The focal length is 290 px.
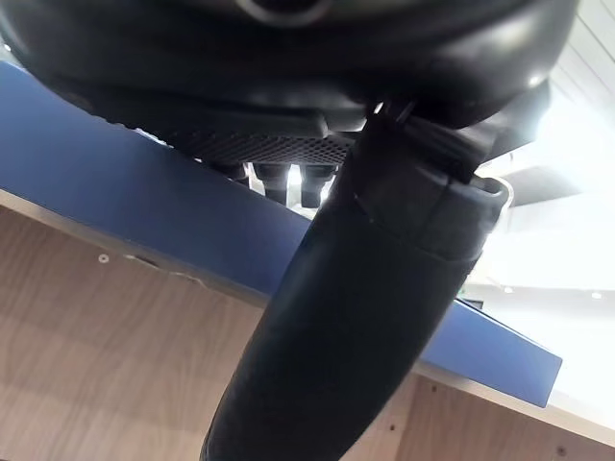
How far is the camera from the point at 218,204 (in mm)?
98

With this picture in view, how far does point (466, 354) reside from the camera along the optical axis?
0.126 m

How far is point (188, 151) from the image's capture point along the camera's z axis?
0.273 feet

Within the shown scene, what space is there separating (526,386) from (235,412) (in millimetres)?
145

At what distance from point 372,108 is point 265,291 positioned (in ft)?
0.233

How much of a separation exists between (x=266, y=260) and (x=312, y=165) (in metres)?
0.039

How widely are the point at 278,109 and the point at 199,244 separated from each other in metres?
0.061

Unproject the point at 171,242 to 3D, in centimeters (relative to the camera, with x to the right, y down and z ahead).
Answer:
(-4.8, -0.1, 9.5)

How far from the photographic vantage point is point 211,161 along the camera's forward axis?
95 mm

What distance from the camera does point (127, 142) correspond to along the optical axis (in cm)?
9.3

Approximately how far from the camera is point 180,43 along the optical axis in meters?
0.041

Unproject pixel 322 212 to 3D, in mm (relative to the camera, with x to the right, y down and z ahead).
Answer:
(1, -7, 57)

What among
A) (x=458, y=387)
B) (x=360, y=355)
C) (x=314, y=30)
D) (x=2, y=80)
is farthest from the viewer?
(x=458, y=387)

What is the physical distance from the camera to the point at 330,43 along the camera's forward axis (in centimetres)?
4.0

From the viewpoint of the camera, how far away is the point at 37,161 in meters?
0.089

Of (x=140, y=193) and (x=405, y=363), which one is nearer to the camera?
(x=405, y=363)

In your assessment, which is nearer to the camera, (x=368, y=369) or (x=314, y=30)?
(x=314, y=30)

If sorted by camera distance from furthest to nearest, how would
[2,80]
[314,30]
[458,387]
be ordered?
[458,387]
[2,80]
[314,30]

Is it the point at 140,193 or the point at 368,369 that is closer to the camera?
the point at 368,369

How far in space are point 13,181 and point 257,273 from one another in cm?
7.9

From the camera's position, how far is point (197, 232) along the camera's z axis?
96 mm

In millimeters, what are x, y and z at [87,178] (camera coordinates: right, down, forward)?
(-72, -22, 91)

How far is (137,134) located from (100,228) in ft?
0.106
